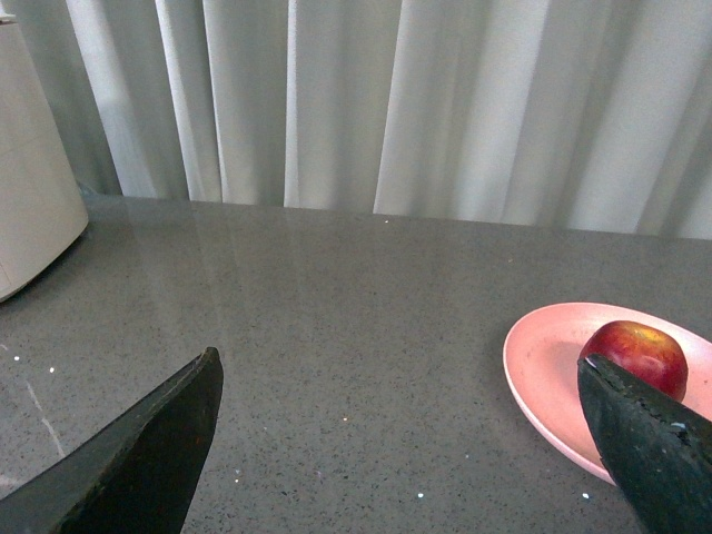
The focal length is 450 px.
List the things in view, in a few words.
Red fruit, pink plate, white rounded object, dark tabletop, curtain, gripper fingers
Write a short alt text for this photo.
Gripper facing a red fruit on a pink plate
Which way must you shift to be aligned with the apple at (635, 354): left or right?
right
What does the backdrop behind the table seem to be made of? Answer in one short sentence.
It seems to be made of pale grey fabric hanging in folds.
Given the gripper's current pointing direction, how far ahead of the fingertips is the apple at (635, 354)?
19.9 centimeters
